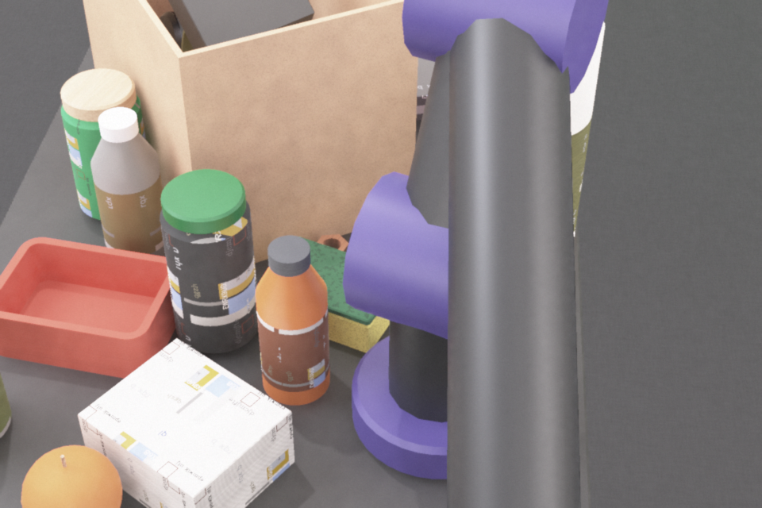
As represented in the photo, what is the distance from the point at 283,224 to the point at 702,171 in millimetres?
1512

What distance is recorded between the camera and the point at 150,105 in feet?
3.40

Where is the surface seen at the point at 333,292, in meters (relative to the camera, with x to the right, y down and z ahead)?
(-0.038, 0.031, 0.980)

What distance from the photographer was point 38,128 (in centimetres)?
247.0

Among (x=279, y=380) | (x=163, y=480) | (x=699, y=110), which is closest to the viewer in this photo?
(x=163, y=480)

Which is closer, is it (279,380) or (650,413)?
(279,380)

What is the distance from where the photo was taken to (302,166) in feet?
3.34

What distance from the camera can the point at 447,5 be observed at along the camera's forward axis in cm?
75.5

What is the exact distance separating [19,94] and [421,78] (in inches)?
61.48

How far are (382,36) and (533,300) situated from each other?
35.6 centimetres

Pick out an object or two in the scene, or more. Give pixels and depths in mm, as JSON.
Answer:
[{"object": "jar", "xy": [209, 259], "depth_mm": 907}, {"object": "tray", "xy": [87, 301], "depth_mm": 1020}]

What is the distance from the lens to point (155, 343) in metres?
0.96

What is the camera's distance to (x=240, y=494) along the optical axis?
0.85 meters

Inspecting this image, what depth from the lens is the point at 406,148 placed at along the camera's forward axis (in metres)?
1.06

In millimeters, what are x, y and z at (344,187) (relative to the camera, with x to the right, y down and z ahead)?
(-31, -57, 1056)

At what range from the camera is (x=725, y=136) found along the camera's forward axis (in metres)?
2.46

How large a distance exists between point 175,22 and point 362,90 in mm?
227

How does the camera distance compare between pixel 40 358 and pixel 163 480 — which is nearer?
pixel 163 480
